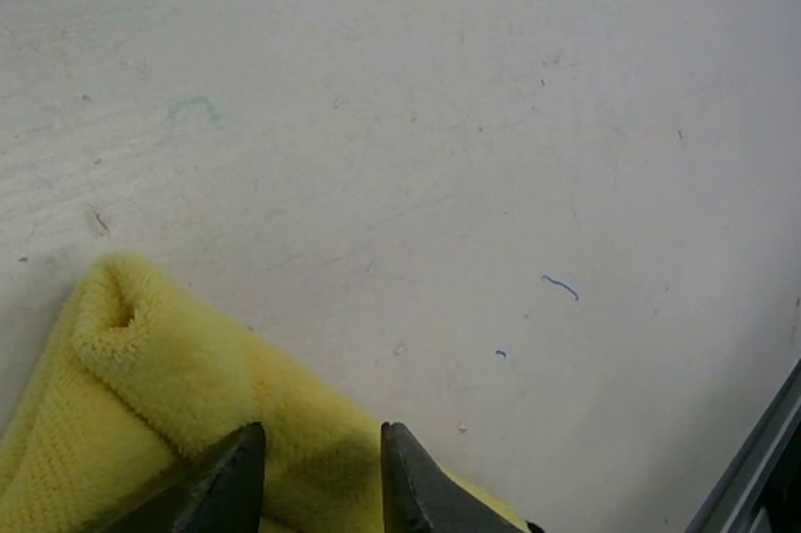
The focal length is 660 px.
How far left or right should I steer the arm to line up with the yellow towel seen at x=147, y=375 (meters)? Left: 0.032 meters
